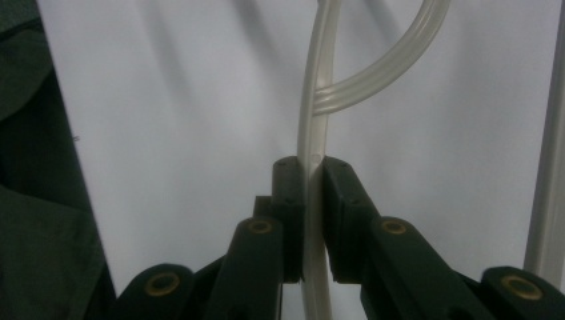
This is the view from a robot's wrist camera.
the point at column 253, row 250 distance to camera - 6.1 centimeters
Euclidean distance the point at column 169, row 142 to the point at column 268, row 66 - 7.1 centimeters
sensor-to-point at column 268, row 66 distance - 16.6 centimeters
